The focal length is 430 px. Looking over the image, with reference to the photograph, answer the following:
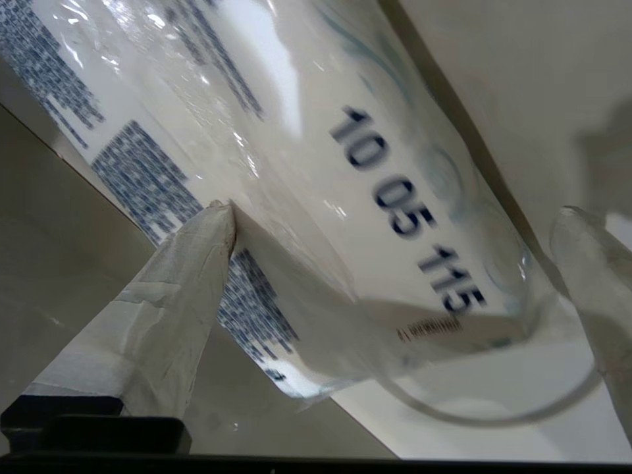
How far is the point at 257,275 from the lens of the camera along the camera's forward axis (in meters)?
0.137

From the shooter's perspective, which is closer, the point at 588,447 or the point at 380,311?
the point at 380,311

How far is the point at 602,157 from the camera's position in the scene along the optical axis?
13.1 centimetres

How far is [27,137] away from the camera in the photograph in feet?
0.641

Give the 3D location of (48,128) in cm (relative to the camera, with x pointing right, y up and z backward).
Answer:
(-11.4, 4.7, -19.5)

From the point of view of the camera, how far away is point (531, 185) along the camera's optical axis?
5.57 inches

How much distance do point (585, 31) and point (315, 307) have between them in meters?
0.116

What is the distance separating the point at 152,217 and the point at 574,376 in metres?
0.172

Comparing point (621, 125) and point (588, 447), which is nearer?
point (621, 125)

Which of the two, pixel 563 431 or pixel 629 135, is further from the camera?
pixel 563 431

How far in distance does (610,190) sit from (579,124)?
0.99 inches

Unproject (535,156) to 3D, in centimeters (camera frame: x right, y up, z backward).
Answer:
(7.4, 2.7, -13.8)

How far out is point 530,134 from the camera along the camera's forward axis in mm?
136

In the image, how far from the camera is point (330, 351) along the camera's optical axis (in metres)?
0.143

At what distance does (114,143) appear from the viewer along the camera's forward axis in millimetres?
134

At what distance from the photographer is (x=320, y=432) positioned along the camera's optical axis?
0.208 metres

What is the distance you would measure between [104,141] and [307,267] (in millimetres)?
73

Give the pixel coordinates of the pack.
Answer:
[301,165]
